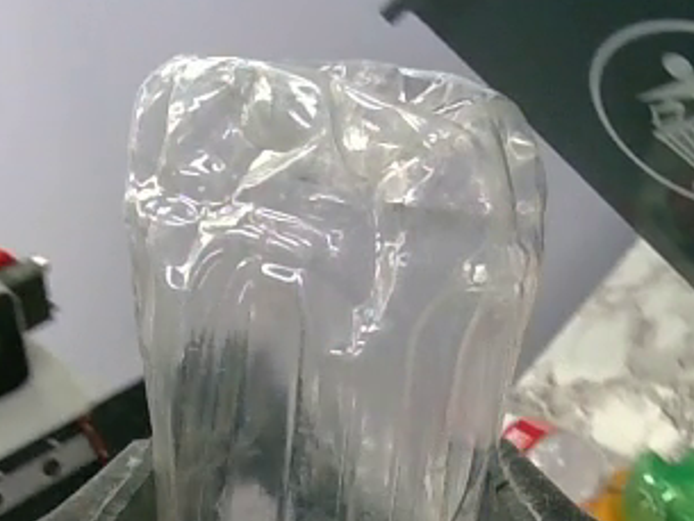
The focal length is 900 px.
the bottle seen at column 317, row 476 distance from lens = 126 mm
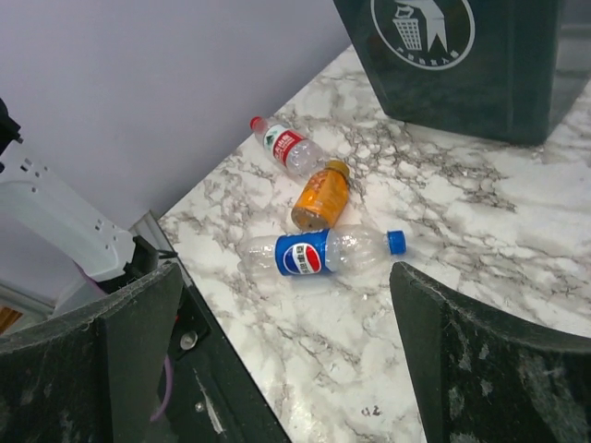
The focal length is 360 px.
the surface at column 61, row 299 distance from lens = 772 mm
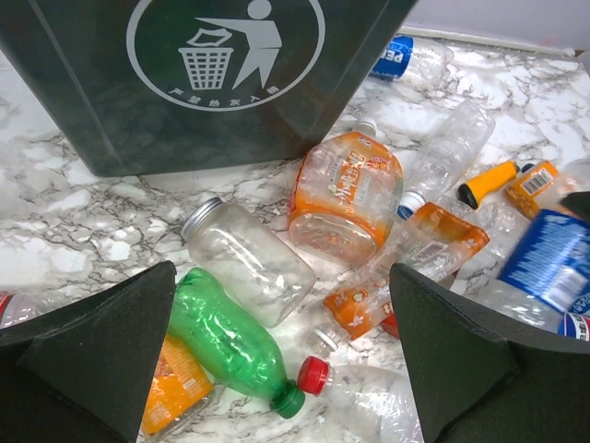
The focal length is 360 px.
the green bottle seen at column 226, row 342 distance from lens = 308 mm
